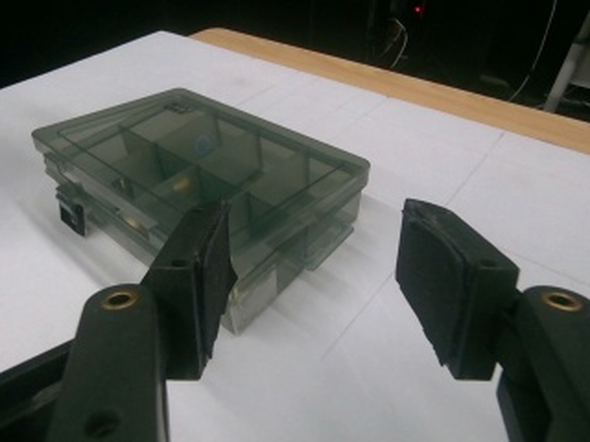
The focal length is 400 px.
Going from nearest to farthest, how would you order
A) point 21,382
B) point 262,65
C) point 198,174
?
point 21,382 → point 198,174 → point 262,65

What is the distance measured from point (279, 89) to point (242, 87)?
43 millimetres

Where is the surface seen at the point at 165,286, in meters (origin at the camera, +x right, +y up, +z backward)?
(-0.024, -0.012, -0.072)

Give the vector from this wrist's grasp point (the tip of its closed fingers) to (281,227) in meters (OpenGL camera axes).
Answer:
(-0.013, 0.003, -0.105)

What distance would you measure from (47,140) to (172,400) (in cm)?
19.0

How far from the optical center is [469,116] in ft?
1.392

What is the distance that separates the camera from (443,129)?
1.242 feet

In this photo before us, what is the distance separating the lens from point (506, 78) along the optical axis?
5.269ft

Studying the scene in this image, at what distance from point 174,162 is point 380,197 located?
157 mm

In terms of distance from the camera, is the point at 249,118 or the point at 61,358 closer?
the point at 61,358

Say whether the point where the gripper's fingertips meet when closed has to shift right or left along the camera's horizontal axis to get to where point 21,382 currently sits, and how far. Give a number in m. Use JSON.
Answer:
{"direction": "left", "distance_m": 0.048}

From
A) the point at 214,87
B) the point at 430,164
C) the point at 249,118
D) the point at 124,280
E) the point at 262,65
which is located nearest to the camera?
the point at 124,280

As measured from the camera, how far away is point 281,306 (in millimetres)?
237

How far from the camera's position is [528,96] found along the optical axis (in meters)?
1.579

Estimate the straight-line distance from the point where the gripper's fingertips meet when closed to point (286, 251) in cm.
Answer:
10.7

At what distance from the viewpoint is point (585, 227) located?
0.281 meters

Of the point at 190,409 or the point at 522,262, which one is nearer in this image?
the point at 190,409

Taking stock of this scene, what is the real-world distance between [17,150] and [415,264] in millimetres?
408

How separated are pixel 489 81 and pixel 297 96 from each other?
150.9 centimetres

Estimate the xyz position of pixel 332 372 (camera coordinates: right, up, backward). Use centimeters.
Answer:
(1.9, -7.8, -20.7)

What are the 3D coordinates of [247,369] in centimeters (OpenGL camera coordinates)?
(-2.5, -7.8, -20.8)

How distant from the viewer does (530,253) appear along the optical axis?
265 millimetres

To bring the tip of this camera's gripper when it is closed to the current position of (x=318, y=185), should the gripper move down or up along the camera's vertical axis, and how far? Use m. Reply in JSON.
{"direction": "up", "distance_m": 0.028}

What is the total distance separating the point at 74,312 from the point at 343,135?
0.867 ft

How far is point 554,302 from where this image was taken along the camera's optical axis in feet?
0.229

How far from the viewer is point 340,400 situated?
0.196 metres

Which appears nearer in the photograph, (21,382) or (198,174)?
(21,382)
